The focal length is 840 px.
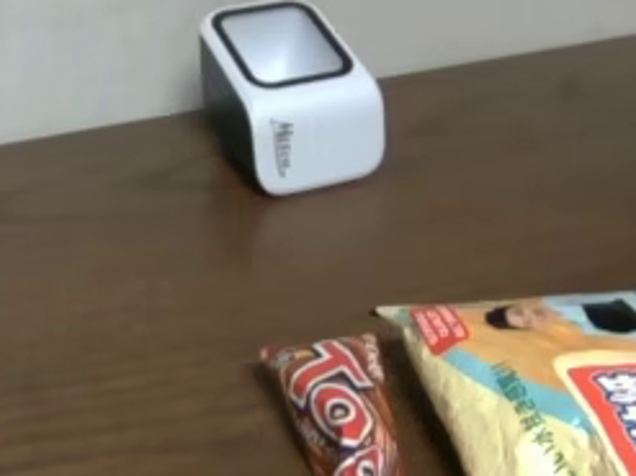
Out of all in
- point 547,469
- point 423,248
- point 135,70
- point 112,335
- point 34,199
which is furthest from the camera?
point 135,70

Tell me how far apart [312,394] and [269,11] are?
0.324m

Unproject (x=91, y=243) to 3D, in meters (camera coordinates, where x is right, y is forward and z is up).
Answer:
(-0.133, 0.476, -0.003)

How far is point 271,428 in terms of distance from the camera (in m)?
0.350

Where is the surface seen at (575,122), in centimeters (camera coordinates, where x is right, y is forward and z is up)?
(17.9, 63.5, 8.2)

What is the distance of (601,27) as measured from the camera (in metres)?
0.782

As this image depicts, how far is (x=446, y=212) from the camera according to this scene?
517 mm

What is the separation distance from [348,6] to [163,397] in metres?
0.402

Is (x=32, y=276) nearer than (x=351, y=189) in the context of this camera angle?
Yes

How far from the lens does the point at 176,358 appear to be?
0.389 metres

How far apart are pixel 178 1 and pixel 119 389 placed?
0.339 meters

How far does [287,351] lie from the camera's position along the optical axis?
0.346 m

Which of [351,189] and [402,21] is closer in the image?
[351,189]

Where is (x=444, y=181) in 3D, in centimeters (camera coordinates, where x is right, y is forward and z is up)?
(7.7, 55.1, 3.6)

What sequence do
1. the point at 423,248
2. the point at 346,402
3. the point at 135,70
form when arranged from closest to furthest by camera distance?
1. the point at 346,402
2. the point at 423,248
3. the point at 135,70

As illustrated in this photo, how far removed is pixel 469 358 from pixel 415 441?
4.4 cm

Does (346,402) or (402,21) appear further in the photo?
(402,21)

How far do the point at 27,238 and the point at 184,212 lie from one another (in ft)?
0.318

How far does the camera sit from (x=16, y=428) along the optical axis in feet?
1.123

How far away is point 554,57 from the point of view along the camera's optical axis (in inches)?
29.74

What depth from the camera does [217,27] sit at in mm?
544

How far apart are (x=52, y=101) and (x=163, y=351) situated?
0.930 feet

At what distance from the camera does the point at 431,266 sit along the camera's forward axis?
46.2cm
